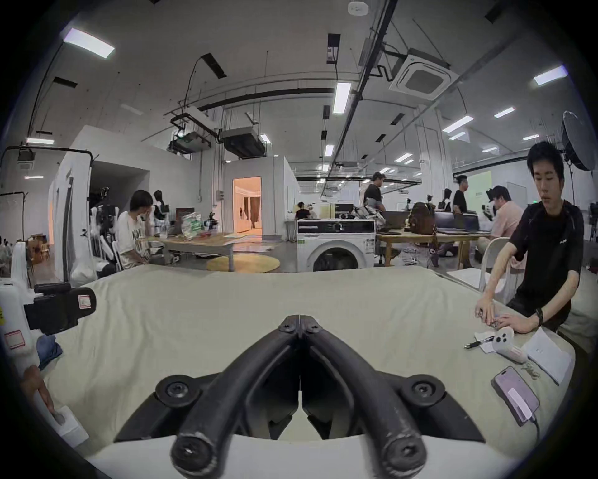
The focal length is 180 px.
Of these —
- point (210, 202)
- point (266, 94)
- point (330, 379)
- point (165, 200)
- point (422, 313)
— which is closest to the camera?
point (330, 379)

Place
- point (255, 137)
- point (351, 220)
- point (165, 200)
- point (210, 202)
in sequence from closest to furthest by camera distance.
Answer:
point (351, 220) < point (165, 200) < point (255, 137) < point (210, 202)

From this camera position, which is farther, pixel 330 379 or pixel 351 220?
pixel 351 220

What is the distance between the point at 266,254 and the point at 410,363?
3.964 m

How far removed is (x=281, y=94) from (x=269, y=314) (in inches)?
169.25

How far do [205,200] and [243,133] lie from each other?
8.665 feet

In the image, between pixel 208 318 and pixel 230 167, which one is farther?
pixel 230 167

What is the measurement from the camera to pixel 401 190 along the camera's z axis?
274.68 inches

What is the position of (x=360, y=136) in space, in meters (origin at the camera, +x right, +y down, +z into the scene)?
(3.025, -5.034, 7.409)

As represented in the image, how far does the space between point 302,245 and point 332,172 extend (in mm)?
7250

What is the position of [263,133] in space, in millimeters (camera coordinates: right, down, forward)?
(-1599, -4737, 6950)

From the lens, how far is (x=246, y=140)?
4667 millimetres

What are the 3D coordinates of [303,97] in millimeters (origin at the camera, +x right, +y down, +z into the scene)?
(159, -5000, 4939)

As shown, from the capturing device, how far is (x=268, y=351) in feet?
0.239

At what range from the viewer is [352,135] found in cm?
744.6

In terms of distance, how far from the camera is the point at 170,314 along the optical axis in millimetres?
453

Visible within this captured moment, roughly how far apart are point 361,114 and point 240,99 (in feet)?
16.726

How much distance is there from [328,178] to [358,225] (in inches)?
267.45

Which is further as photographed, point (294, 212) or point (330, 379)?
point (294, 212)

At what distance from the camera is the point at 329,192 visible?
7587 millimetres

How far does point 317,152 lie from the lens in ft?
25.061

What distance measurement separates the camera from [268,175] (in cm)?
604.2

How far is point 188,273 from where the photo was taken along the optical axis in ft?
3.050
